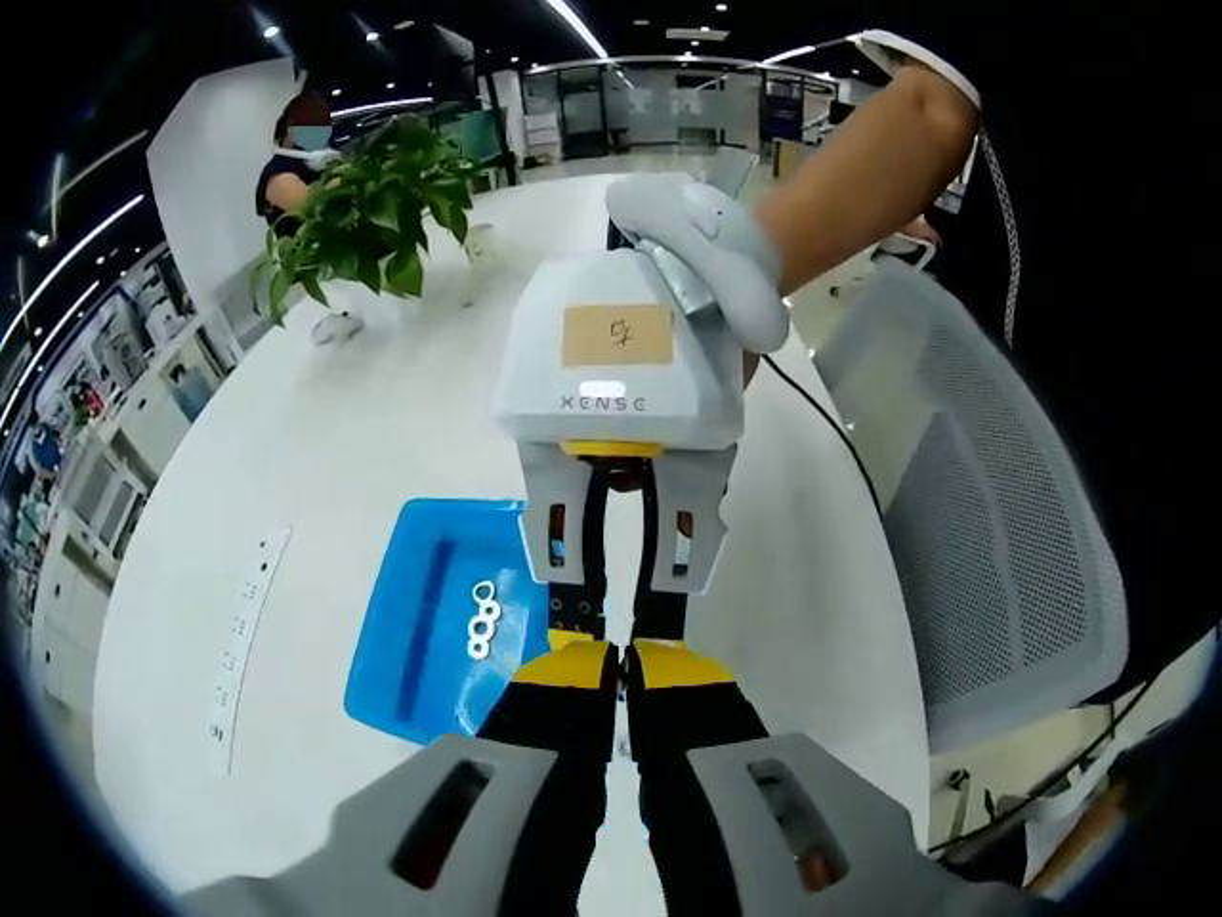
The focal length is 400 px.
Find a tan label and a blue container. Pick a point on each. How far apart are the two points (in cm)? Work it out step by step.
Tan label: pixel (604, 335), depth ~ 9.1 cm
Blue container: pixel (422, 686), depth ~ 22.5 cm
Gap in the image plane ~ 23.0 cm
Depth gap = 22.5 - 9.1 = 13.4 cm
Distance = sqrt(gap in the image plane**2 + depth gap**2) = sqrt(23.0**2 + 13.4**2) = 26.6 cm
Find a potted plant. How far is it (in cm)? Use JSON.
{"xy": [371, 199], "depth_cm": 36.5}
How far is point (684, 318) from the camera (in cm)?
9.4
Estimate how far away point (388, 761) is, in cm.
18.7
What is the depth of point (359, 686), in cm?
18.4
